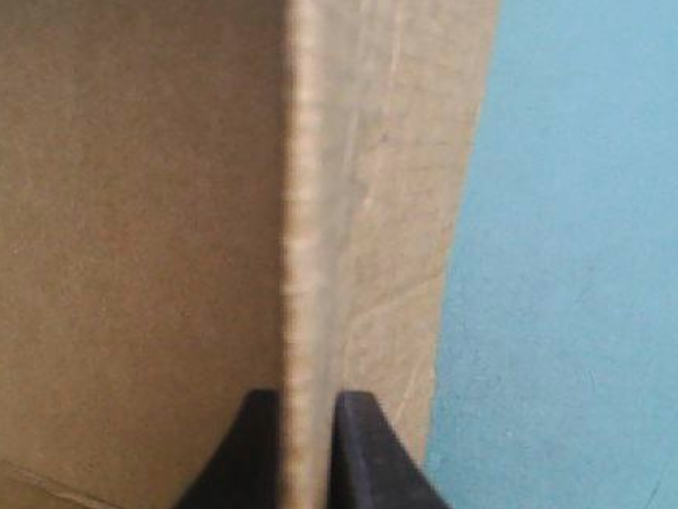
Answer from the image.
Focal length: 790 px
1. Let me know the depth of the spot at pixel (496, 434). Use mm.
380 mm from the camera.
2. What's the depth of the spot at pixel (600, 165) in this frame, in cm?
I'd estimate 41.7 cm.
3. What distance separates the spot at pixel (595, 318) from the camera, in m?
Approximately 0.395 m.
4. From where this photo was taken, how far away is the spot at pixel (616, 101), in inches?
Roughly 16.8 in from the viewpoint.
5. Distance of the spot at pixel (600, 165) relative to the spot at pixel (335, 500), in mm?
About 352 mm, straight-line.
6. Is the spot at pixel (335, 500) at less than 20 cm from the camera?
yep
